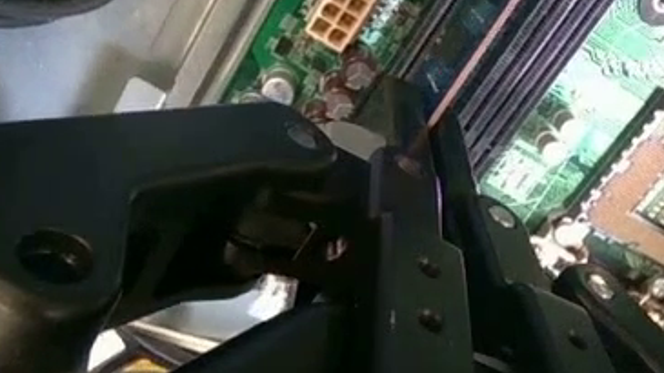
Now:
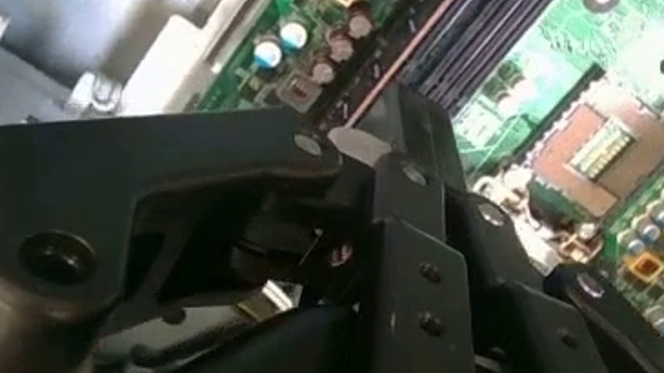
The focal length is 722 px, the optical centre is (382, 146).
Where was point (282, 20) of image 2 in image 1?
[264, 74]
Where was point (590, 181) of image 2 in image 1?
[661, 228]
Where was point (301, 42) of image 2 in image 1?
[288, 100]
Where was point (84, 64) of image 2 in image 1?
hidden
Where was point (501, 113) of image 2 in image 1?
[545, 160]
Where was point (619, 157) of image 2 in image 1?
out of view
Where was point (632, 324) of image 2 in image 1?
on the gripper
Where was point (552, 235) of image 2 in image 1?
hidden
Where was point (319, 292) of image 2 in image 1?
on the gripper
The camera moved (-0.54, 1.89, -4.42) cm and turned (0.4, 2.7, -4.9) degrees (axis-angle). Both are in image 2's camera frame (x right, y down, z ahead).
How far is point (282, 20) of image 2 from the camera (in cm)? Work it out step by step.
Same point in image 1: (264, 74)
Lens distortion: small
Without the rotation = (264, 74) rotated by (-0.4, -2.7, 4.9) degrees = (235, 67)
Parallax in x = 235 - 282 = -47 px
Pixels from centre = 235 - 382 = -147 px
Depth = (focal length × move right - pixels from centre × move ahead) / parallax = (722 × (-0.54) - (-147) × (-4.42)) / (-47) = (-389.88 - 649.74) / (-47) = -1039.62 / (-47) = 22.1 cm
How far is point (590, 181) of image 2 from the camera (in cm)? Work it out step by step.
Same point in image 1: (661, 228)
Lens distortion: small
Without the rotation = (661, 228) rotated by (-0.4, -2.7, 4.9) degrees = (615, 253)
Parallax in y = 253 - 181 = 72 px
Pixels from centre = 253 - 146 = 107 px
Depth = (focal length × move down - pixels from centre × move ahead) / parallax = (722 × 1.89 - 107 × (-4.42)) / 72 = (1364.58 - (-472.94)) / 72 = 1837.52 / 72 = 25.5 cm
